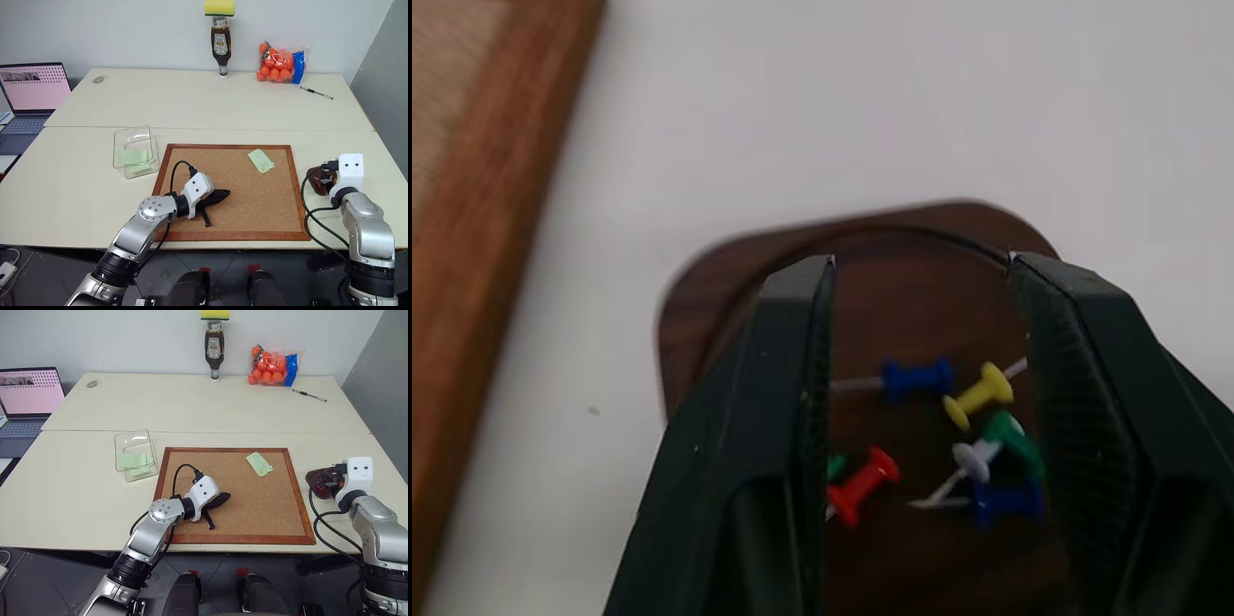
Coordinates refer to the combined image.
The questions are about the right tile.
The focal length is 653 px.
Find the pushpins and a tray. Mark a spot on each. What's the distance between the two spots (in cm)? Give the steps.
Pushpins: at (974, 399), depth ~ 13.2 cm
Tray: at (693, 319), depth ~ 12.6 cm
Gap across the image ~ 5.8 cm
Depth gap = 13.2 - 12.6 = 0.6 cm
Total distance = sqrt(gap across the image**2 + depth gap**2) = sqrt(5.8**2 + 0.6**2) = 5.8 cm
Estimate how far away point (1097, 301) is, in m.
0.07
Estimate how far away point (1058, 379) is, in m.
0.08
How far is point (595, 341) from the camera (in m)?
0.14
